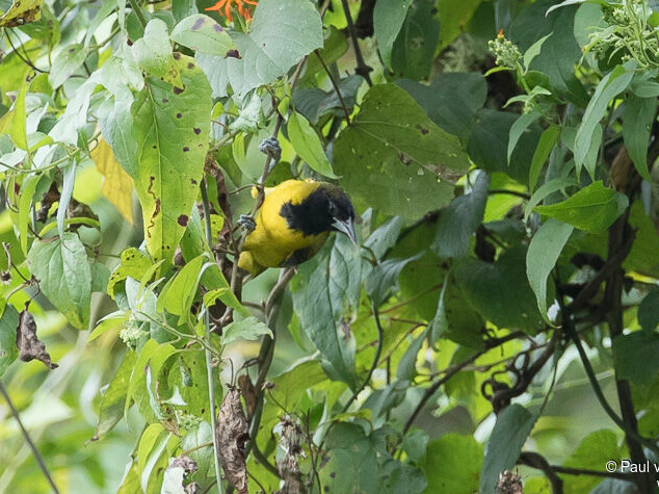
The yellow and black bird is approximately 5.7 centimeters in width.
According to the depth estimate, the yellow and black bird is 98.6 centimeters from the camera.
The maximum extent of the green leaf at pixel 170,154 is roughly 10.9 centimeters.
